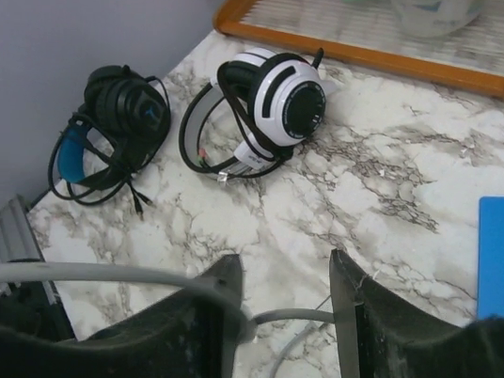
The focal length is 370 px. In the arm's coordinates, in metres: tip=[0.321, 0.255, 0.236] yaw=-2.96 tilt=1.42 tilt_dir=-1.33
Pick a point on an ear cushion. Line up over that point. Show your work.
Ear cushion: pixel (272, 62)
Spot straight below the gripper: (381, 352)
Error right in the picture ≈ -0.066 m
Error up in the picture ≈ 0.288 m
Picture right, in the arm's axes = (cos(yaw), sin(yaw)) = (cos(-2.96), sin(-2.96)) = (-0.984, -0.181)
Picture up, in the arm's axes = (-sin(yaw), cos(yaw)) = (0.181, -0.984)
Move = error right * picture right + error up * picture up = -0.066 * (-0.984, -0.181) + 0.288 * (0.181, -0.984) = (0.117, -0.271) m
Goal = tip + move = (0.321, 0.255) + (0.117, -0.271) = (0.438, -0.016) m
Distance to move = sqrt(0.117^2 + (-0.271)^2) = 0.295 m
Lined up before the move (within 0.02 m)? 0.295 >= 0.02, so no
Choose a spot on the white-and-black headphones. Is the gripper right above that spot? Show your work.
White-and-black headphones: pixel (282, 90)
Spot straight below the gripper: (381, 352)
Error right in the picture ≈ -0.058 m
Error up in the picture ≈ 0.253 m
Picture right, in the arm's axes = (cos(yaw), sin(yaw)) = (cos(-2.96), sin(-2.96)) = (-0.984, -0.181)
Picture up, in the arm's axes = (-sin(yaw), cos(yaw)) = (0.181, -0.984)
Move = error right * picture right + error up * picture up = -0.058 * (-0.984, -0.181) + 0.253 * (0.181, -0.984) = (0.103, -0.238) m
Goal = tip + move = (0.321, 0.255) + (0.103, -0.238) = (0.424, 0.017) m
Distance to move = sqrt(0.103^2 + (-0.238)^2) = 0.259 m
Lined up (within 0.02 m)? 0.259 >= 0.02, so no
